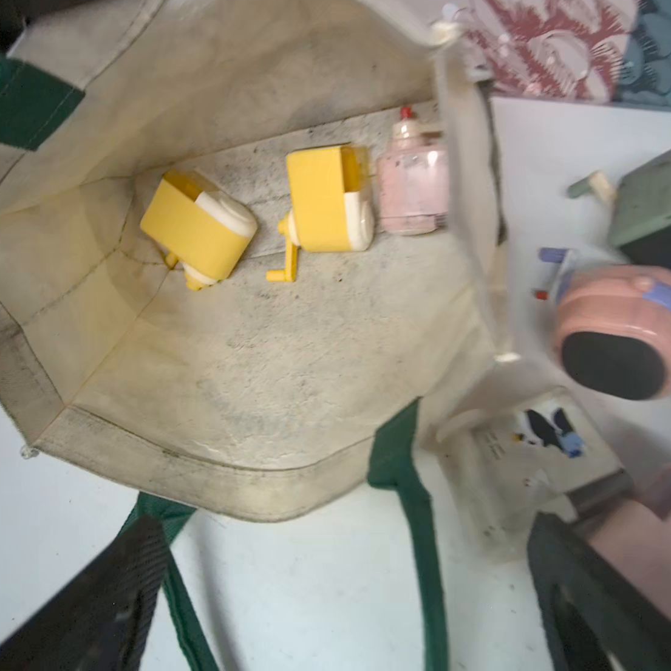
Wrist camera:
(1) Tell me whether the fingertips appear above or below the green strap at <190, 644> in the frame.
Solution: above
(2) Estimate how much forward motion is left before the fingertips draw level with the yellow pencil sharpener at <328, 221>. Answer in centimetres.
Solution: 27.6 centimetres
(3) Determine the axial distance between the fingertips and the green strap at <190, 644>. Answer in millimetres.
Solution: 63 millimetres
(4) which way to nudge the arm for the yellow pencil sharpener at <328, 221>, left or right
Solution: left
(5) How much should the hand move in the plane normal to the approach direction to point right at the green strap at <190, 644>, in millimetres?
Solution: left: 90 millimetres; down: 176 millimetres
